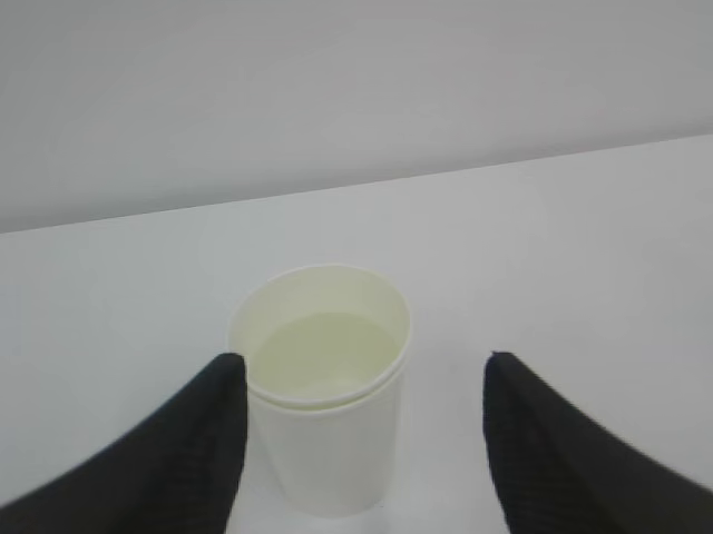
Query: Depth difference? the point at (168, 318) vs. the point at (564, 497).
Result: 26.8 centimetres
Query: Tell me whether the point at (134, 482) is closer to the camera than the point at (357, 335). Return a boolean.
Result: True
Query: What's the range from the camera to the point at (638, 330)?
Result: 30.9 centimetres
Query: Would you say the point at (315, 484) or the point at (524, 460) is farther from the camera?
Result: The point at (315, 484)
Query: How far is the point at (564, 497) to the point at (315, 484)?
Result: 15.4 centimetres
